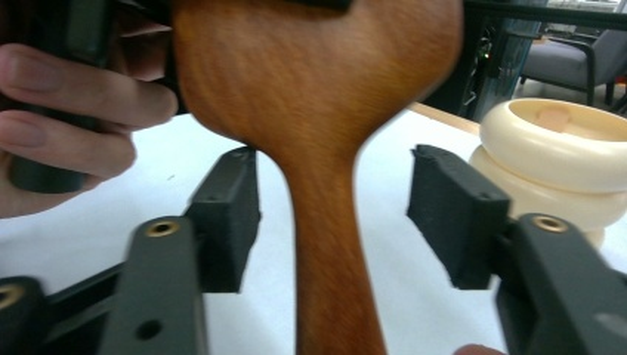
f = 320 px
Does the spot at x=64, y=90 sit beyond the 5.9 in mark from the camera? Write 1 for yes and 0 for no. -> 0
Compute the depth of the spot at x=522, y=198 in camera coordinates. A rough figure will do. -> The camera is separated from the spot at x=522, y=198 by 8 in.
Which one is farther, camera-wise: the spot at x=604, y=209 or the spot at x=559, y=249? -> From the camera's viewpoint, the farther of the spot at x=604, y=209 and the spot at x=559, y=249 is the spot at x=604, y=209.
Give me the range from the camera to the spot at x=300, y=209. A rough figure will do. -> The spot at x=300, y=209 appears at a camera distance of 4 in.
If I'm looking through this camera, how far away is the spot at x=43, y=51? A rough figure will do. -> The spot at x=43, y=51 has a depth from the camera of 5 in.
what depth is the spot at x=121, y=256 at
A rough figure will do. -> Measured from the camera, the spot at x=121, y=256 is 9 in away.
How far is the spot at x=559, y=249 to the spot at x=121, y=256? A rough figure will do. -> The straight-line distance between the spot at x=559, y=249 and the spot at x=121, y=256 is 10 in.
